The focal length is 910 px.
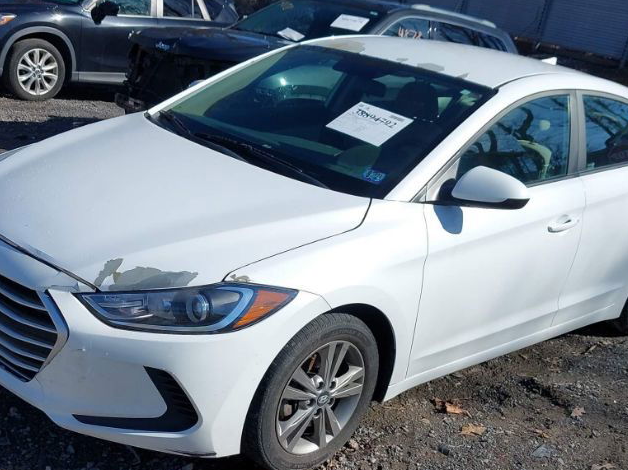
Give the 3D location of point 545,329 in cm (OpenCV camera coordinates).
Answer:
(128, 53, 505)

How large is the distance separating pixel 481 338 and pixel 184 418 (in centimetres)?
176

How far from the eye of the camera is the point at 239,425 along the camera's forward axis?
11.5ft

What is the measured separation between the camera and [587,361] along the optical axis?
570cm

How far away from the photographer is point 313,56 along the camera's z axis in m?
5.25

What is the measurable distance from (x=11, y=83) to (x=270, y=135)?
24.0 ft

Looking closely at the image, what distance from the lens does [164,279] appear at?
134 inches

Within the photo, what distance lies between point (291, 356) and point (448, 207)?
1131 millimetres

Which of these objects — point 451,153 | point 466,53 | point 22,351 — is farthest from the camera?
point 466,53

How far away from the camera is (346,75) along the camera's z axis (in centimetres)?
495

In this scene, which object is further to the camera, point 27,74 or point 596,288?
point 27,74

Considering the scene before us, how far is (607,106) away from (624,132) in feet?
0.73

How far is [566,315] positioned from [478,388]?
660 mm

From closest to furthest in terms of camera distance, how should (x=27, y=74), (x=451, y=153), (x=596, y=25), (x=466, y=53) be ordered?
(x=451, y=153) → (x=466, y=53) → (x=27, y=74) → (x=596, y=25)

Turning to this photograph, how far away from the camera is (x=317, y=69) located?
5.08 metres

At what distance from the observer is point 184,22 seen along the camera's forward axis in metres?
12.3

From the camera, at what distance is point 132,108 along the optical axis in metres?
9.06

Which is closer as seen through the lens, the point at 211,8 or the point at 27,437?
the point at 27,437

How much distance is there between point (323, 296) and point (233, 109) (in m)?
1.68

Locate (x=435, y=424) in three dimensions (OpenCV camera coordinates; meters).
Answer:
(0.62, 0.97, 4.60)

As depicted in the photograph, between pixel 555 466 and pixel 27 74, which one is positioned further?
pixel 27 74

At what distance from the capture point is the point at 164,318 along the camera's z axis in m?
3.35

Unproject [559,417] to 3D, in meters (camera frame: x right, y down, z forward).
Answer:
(1.33, 0.99, 4.91)
